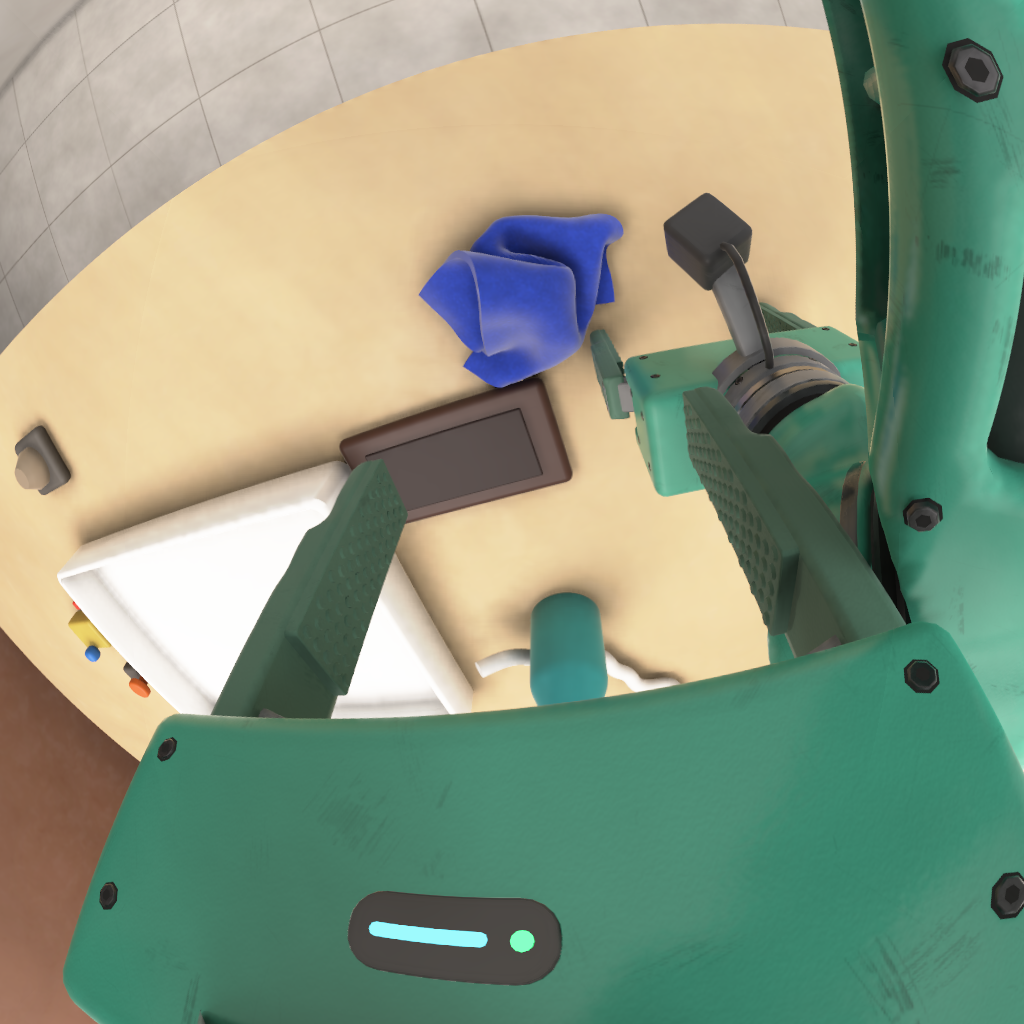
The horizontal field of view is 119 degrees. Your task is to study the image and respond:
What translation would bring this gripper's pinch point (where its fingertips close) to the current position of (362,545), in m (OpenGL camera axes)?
(-0.045, -0.026, 0.023)

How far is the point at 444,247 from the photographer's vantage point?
276 mm

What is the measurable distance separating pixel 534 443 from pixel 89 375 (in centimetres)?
40.7

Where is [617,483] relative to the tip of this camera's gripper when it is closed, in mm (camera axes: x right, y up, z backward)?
(74, 4, -228)

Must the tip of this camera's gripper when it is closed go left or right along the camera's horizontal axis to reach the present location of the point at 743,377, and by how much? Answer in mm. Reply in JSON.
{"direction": "right", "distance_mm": 78}

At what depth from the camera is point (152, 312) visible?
11.53 inches

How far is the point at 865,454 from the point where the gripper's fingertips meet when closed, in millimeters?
93

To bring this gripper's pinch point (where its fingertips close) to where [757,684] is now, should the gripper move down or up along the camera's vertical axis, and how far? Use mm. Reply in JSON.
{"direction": "down", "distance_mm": 35}

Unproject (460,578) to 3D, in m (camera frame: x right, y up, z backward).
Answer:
(-0.046, -0.059, -0.437)

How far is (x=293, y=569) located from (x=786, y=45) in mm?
386

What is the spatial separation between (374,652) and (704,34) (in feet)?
1.97

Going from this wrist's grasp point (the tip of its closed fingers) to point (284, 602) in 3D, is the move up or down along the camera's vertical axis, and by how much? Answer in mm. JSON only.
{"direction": "down", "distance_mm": 37}

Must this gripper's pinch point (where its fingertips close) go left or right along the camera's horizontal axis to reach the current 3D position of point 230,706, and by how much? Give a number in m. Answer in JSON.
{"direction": "left", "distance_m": 0.058}

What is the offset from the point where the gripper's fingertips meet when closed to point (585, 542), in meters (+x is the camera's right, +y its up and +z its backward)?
(0.054, -0.043, -0.263)

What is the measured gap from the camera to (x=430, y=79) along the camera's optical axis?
0.693 ft

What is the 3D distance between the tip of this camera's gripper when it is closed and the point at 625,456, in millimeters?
229

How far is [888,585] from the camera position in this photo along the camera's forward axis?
0.07 metres

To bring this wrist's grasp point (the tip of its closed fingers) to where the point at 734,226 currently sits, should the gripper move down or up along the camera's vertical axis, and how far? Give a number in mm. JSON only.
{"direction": "up", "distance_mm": 78}

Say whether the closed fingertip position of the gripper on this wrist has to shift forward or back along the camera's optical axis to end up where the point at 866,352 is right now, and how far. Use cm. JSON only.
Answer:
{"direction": "back", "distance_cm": 6.8}

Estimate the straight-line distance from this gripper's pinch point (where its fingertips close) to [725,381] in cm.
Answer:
8.2
